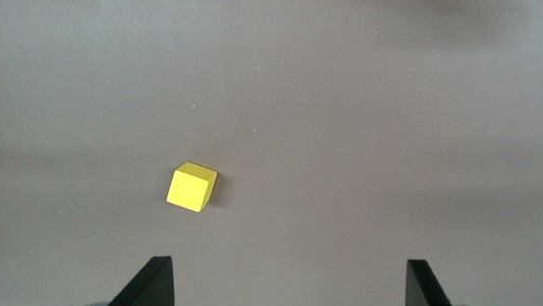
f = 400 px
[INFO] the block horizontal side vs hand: left
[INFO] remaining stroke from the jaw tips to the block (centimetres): 38
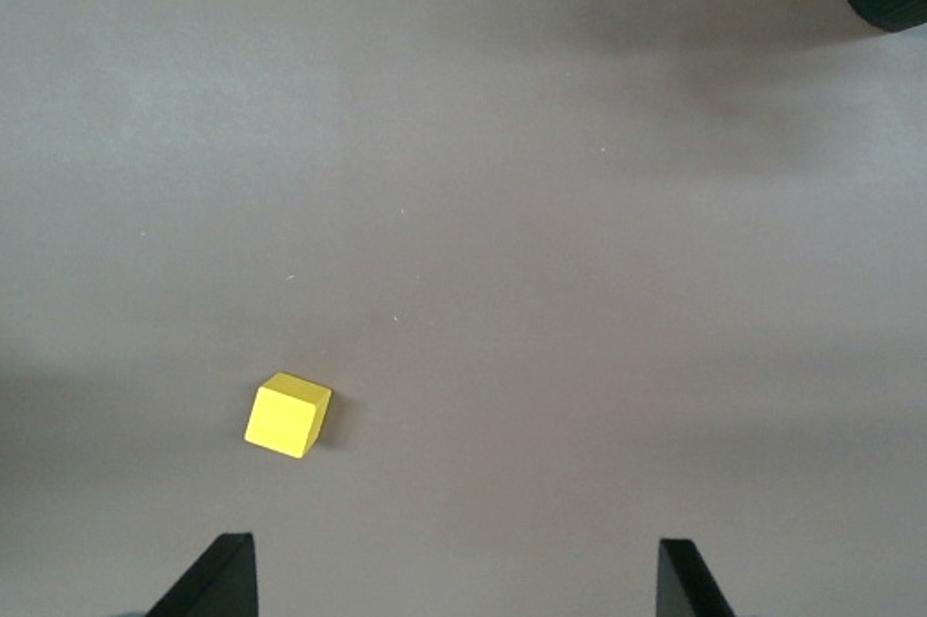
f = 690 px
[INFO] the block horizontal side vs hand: left
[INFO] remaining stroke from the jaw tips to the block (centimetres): 39
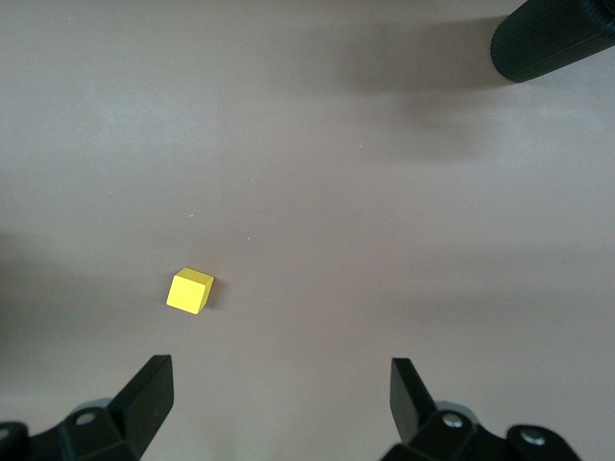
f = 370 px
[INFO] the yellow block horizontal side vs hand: left
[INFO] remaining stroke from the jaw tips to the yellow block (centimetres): 39
